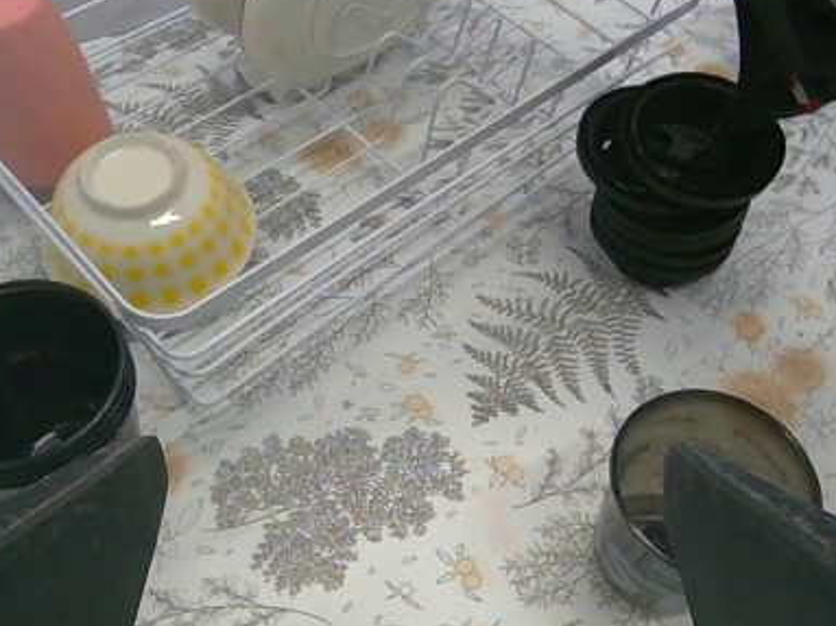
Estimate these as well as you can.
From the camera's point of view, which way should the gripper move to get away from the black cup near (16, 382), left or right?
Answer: right
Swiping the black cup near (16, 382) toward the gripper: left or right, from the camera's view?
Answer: right
